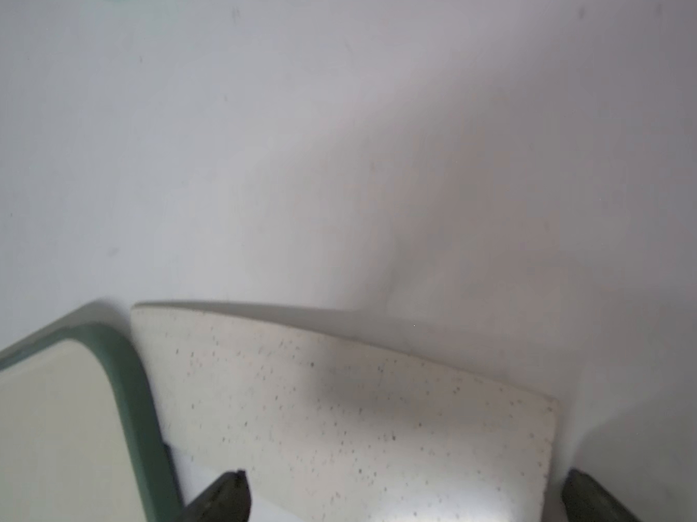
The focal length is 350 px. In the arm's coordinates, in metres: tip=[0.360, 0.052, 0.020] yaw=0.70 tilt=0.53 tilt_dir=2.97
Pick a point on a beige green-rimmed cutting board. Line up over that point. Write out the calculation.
Beige green-rimmed cutting board: pixel (4, 459)
Spot straight below the gripper: (415, 460)
Error right in the picture ≈ -0.251 m
Error up in the picture ≈ -0.046 m
Picture right, in the arm's axes = (cos(yaw), sin(yaw)) = (cos(0.70), sin(0.70)) = (0.765, 0.644)
Picture up, in the arm's axes = (-sin(yaw), cos(yaw)) = (-0.644, 0.765)
Move = error right * picture right + error up * picture up = -0.251 * (0.765, 0.644) + (-0.046) * (-0.644, 0.765) = (-0.162, -0.197) m
Goal = tip + move = (0.360, 0.052) + (-0.162, -0.197) = (0.198, -0.145) m
Length of the move = sqrt((-0.162)^2 + (-0.197)^2) = 0.255 m
Lined up already (within 0.02 m)? 0.255 >= 0.02, so no
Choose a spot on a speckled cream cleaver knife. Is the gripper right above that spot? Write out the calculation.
Speckled cream cleaver knife: pixel (353, 442)
Spot straight below the gripper: (415, 460)
Error right in the picture ≈ -0.022 m
Error up in the picture ≈ 0.002 m
Picture right, in the arm's axes = (cos(yaw), sin(yaw)) = (cos(0.70), sin(0.70)) = (0.765, 0.644)
Picture up, in the arm's axes = (-sin(yaw), cos(yaw)) = (-0.644, 0.765)
Move = error right * picture right + error up * picture up = -0.022 * (0.765, 0.644) + 0.002 * (-0.644, 0.765) = (-0.018, -0.013) m
Goal = tip + move = (0.360, 0.052) + (-0.018, -0.013) = (0.342, 0.039) m
Length of the move = sqrt((-0.018)^2 + (-0.013)^2) = 0.022 m
Lined up (within 0.02 m)? 0.022 >= 0.02, so no
